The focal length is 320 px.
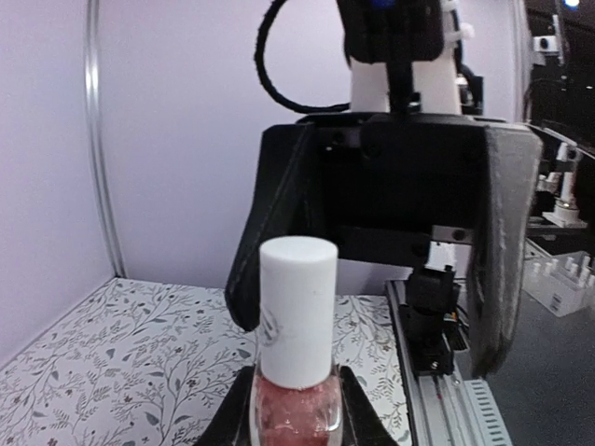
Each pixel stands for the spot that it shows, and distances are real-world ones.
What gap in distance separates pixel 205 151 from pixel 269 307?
68.0 centimetres

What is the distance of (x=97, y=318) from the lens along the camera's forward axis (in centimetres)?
57.9

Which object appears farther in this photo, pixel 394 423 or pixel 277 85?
pixel 277 85

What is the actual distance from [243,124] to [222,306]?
1.287ft

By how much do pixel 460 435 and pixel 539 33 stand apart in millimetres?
773

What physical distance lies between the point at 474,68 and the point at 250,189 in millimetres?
563

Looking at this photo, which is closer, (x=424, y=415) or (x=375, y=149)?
(x=375, y=149)

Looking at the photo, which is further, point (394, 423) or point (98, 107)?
point (98, 107)

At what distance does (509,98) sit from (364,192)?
2.144 ft

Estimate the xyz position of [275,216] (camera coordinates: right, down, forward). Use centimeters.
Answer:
(-0.7, -0.2, 10.1)

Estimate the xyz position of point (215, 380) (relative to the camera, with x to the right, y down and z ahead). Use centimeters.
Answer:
(-12.7, 24.5, 44.4)

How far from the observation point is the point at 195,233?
751 millimetres

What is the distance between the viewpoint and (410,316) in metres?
0.494

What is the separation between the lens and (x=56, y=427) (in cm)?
30.1

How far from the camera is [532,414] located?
0.310m

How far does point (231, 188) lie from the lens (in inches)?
27.67

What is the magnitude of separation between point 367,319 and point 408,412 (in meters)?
0.234

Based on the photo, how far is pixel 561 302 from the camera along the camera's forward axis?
0.497 meters

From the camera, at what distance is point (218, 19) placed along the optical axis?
58.8 cm

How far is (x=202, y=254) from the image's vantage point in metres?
0.766

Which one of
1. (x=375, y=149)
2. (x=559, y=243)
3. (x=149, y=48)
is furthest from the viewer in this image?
(x=559, y=243)

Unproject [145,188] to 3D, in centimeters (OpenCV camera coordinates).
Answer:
(-38.3, -8.7, 73.4)

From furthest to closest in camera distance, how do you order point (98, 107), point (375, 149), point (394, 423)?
point (98, 107) → point (394, 423) → point (375, 149)
